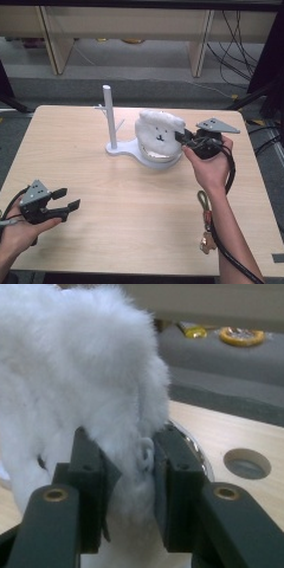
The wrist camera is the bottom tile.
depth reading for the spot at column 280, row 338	2.177 metres
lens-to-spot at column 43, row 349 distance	0.092 metres
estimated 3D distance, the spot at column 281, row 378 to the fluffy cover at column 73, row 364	1.862 metres
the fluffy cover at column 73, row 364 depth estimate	0.088 metres
